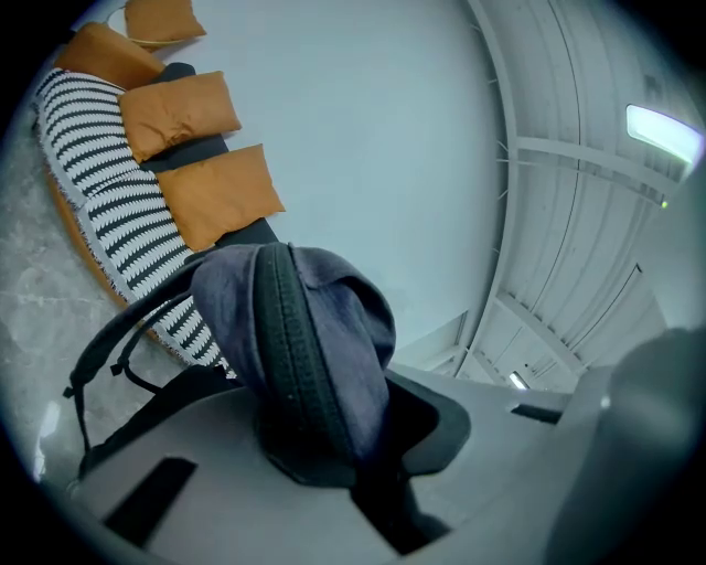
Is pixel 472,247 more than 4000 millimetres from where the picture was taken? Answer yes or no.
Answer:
no
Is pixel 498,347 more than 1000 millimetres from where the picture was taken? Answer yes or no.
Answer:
yes
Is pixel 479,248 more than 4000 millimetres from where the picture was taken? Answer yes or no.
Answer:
no
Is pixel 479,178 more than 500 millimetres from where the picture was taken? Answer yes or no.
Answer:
yes
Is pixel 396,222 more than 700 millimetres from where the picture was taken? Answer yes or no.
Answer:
yes
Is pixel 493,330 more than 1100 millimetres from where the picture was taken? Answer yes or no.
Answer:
yes
